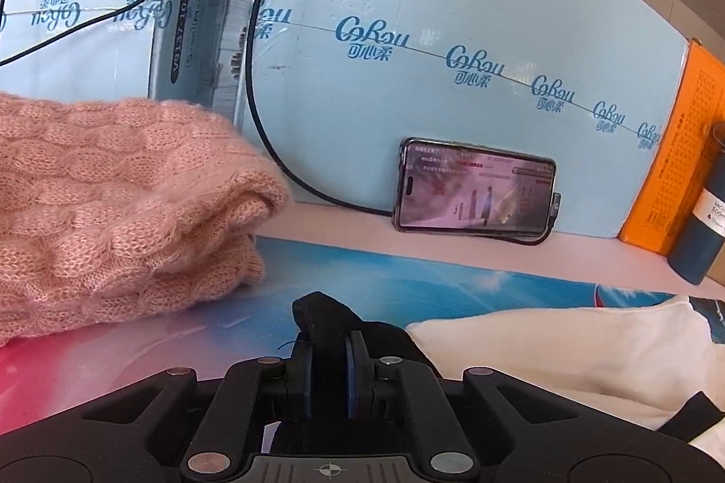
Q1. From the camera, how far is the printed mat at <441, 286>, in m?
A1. Estimated at 0.27 m.

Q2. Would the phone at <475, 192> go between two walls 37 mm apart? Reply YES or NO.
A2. NO

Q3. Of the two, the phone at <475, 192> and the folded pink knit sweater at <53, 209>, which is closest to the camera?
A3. The folded pink knit sweater, it seems.

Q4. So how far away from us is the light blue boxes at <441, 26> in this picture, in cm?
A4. Looks like 27 cm.

